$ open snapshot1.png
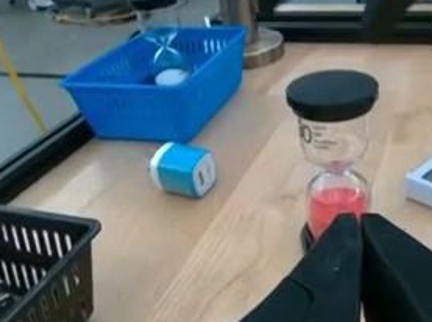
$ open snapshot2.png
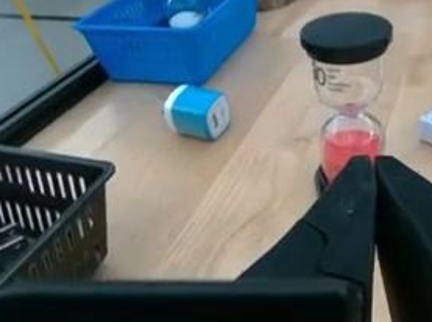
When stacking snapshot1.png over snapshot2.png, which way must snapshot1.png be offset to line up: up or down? Up
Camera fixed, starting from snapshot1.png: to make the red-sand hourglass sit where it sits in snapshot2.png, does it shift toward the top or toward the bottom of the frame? Toward the top
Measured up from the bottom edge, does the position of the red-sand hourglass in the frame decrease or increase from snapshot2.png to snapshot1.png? Decrease
